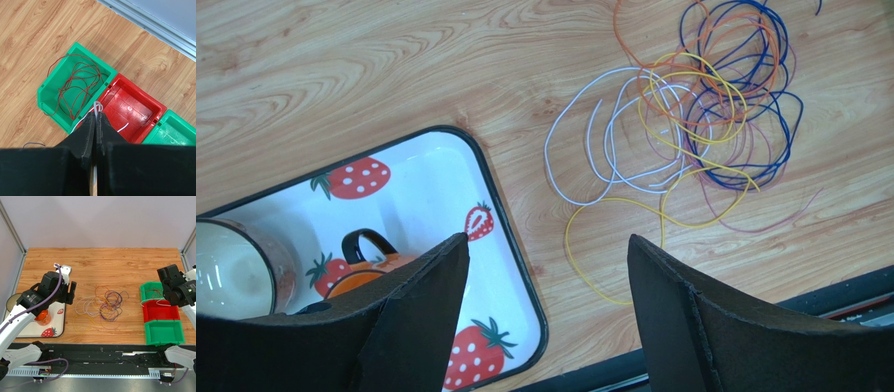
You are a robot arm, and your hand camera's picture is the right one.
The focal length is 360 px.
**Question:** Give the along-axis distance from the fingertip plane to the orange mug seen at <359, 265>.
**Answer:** 6.5 centimeters

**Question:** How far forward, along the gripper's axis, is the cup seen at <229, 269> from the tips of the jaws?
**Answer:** 8.9 centimeters

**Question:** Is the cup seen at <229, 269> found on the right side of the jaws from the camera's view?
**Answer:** no

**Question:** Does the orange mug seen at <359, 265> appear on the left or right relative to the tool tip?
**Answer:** left

